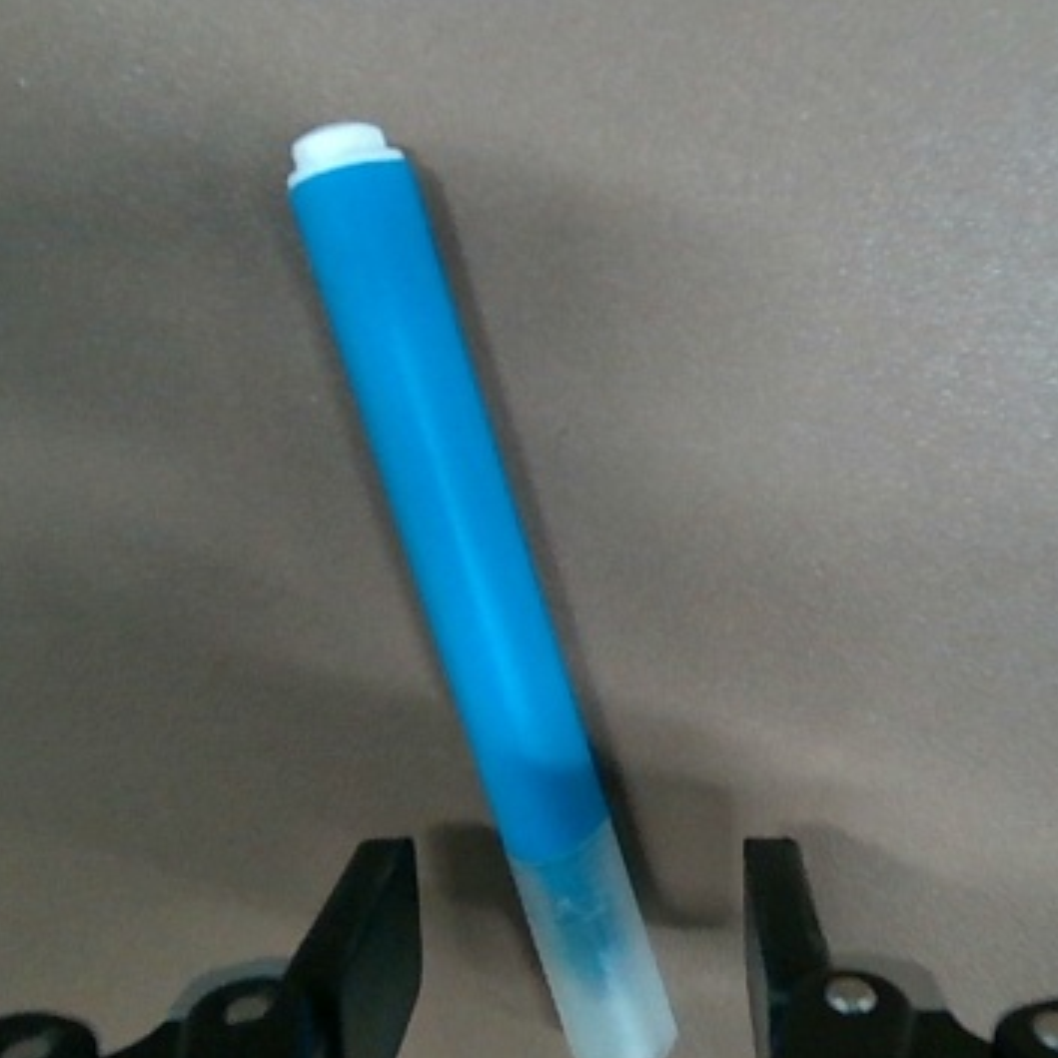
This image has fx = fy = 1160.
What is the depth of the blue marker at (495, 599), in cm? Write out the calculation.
True size: about 1.5 cm
Edge pixels: (427, 622), (541, 585)
Size in pixels = sqrt((541 - 427)^2 + (622 - 585)^2) = 120 px
Depth = focal length * true size / size in pixels = 1160 * 1.5 / 120 = 14.5 cm
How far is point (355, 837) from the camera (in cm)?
16.6
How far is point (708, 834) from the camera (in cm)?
16.5
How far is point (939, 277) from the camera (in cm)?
15.3
